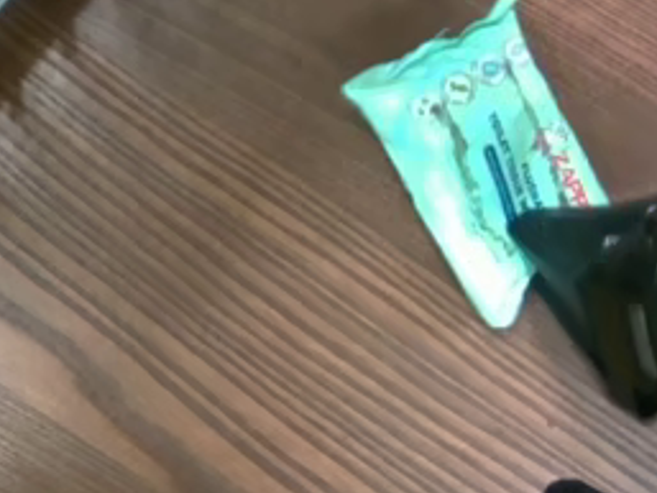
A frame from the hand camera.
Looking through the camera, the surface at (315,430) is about 0.38 meters away.
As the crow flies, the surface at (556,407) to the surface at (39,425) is 0.23 meters.
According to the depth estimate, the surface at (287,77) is 0.38 meters from the camera.
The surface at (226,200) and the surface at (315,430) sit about 0.11 meters from each other.
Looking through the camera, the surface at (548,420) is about 0.40 meters away.
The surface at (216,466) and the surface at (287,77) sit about 0.18 meters from each other.
